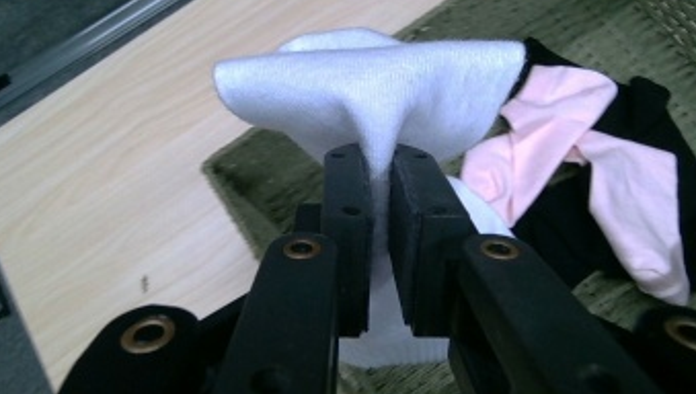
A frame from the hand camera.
Relative to the camera, the point at (629, 159) sits at a depth of 34.5 cm.
The point at (31, 372) is more remote from the camera than the point at (694, 226) by 69.6 cm.
Comparing the point at (276, 13) with the point at (530, 234), the object at greater depth is the point at (276, 13).
